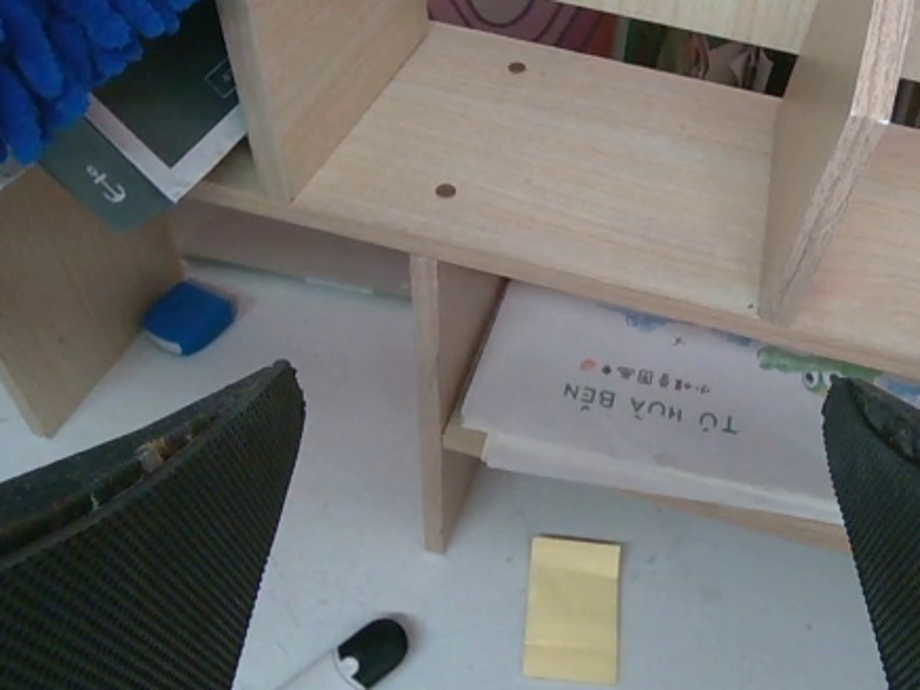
* **the yellow sticky note located at <577, 577> longest dimension:** 0.075 m
* **width (the yellow sticky note located at <577, 577>):** 0.049 m
* **the divider located at <834, 112> z-depth:** 0.251 m
